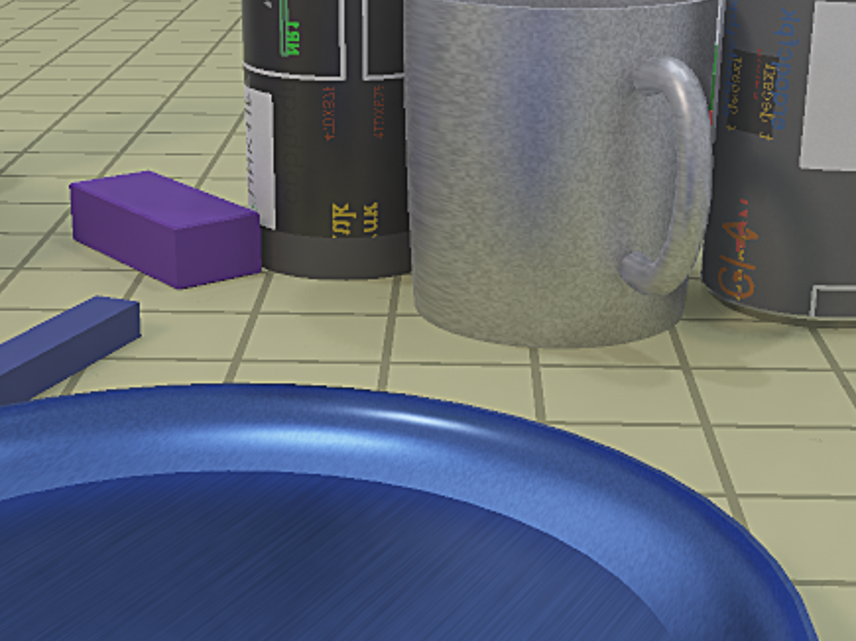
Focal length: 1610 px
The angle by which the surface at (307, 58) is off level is 90°.
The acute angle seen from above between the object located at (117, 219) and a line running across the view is 52°.
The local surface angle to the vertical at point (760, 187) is 0°.
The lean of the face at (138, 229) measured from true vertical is 0°.
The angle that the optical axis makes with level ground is 19°.
